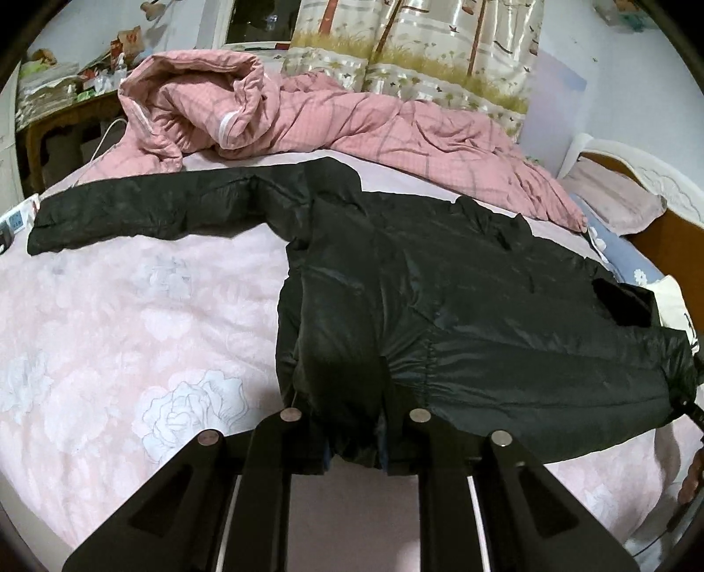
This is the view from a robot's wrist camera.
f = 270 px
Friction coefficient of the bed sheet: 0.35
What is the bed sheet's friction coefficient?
The bed sheet's friction coefficient is 0.35.
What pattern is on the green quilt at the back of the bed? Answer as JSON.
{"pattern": "checked", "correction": "the quilt is pink, not green"}
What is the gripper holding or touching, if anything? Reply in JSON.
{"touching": "black padded jacket"}
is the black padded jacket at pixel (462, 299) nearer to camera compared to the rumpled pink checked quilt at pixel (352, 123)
yes
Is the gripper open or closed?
The gripper is partly open, with a gap between its jaws.
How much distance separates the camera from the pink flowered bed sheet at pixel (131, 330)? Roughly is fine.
0.16m or so.
